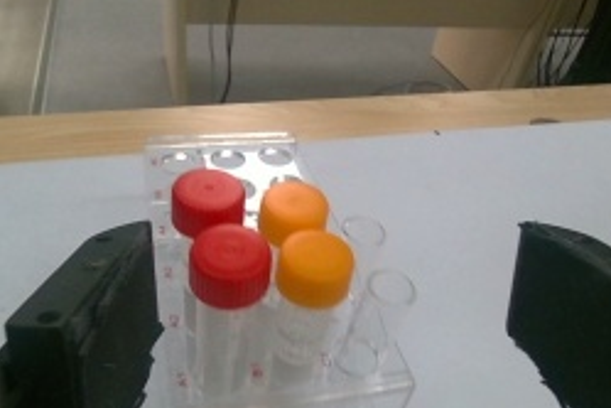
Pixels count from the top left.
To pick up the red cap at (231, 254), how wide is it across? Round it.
About 2cm across.
